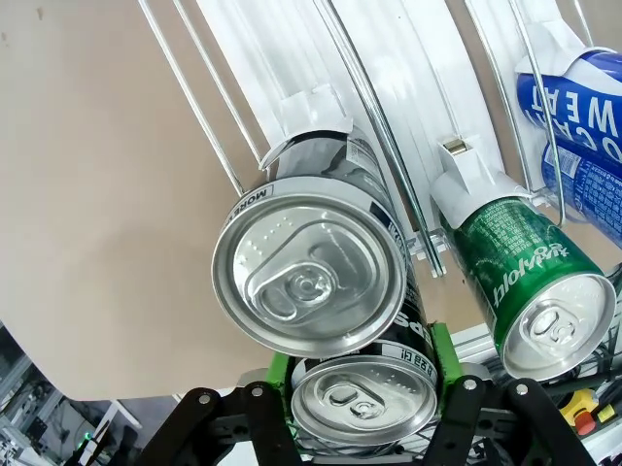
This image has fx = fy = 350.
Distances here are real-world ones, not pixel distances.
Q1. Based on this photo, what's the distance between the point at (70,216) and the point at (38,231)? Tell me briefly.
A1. approx 0.061 m

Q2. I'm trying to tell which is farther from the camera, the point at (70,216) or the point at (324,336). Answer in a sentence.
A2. The point at (70,216) is further.

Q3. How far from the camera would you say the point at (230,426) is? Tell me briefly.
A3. 0.095 m from the camera.

